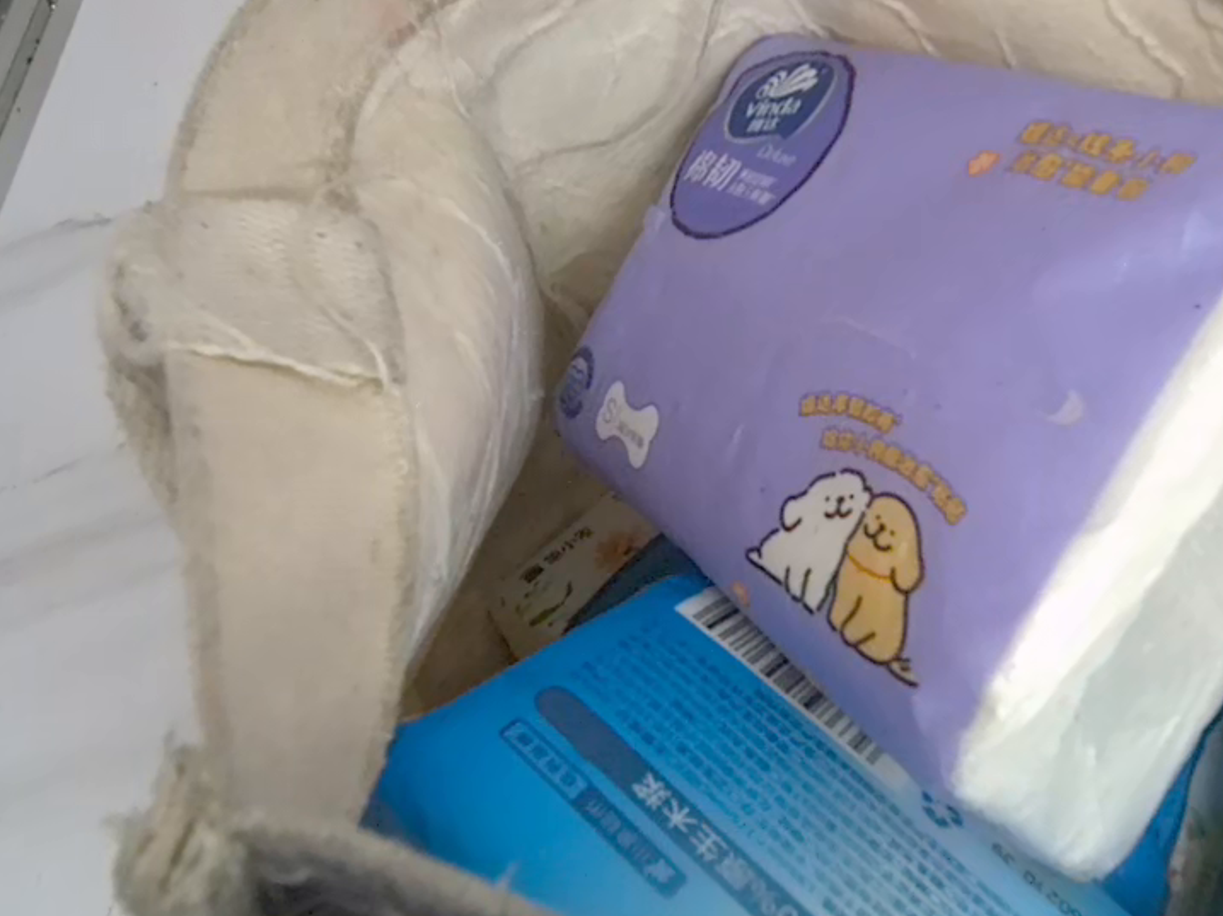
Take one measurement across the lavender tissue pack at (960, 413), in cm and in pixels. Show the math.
Physical span ≈ 9.7 cm
Edge pixels: (802, 667), (1157, 99)
Apparent span = √((1157 - 802)² + (667 - 99)²) = 670 px
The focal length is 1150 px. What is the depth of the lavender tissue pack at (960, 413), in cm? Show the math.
Depth = focal length × physical span / apparent span = 1150 × 9.7 / 670 = 16.6 cm
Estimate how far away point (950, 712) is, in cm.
15.7
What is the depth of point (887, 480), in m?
0.173
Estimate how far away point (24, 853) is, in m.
0.351
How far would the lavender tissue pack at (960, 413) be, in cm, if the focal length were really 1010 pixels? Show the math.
Depth = focal length × physical span / apparent span = 1010 × 9.7 / 670 = 14.6 cm
